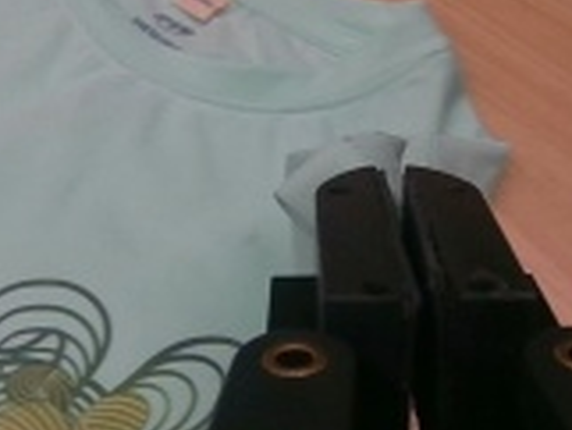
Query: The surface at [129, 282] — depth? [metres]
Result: Estimated at 0.198 m.
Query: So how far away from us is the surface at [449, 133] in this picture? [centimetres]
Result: The depth is 22.1 cm.
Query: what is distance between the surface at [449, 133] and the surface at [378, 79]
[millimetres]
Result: Looks like 26 mm.
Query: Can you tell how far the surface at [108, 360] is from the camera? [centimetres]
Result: It's roughly 18.9 cm from the lens.
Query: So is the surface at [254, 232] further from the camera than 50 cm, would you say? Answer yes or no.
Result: No.
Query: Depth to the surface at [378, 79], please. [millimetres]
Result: I'd estimate 226 mm.
